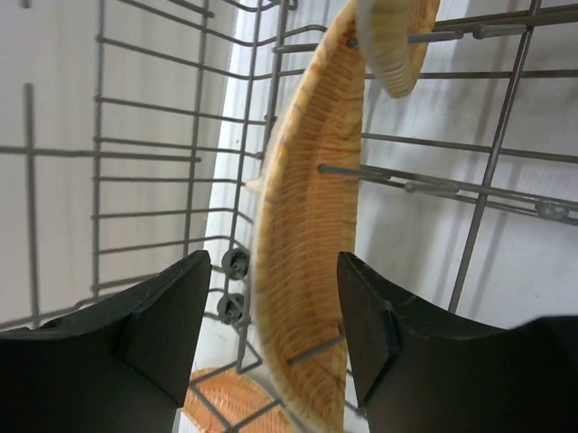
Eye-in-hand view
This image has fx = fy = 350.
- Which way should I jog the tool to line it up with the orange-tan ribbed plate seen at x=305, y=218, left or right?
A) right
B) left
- A
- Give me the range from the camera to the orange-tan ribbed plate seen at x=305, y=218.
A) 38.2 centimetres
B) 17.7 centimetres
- B
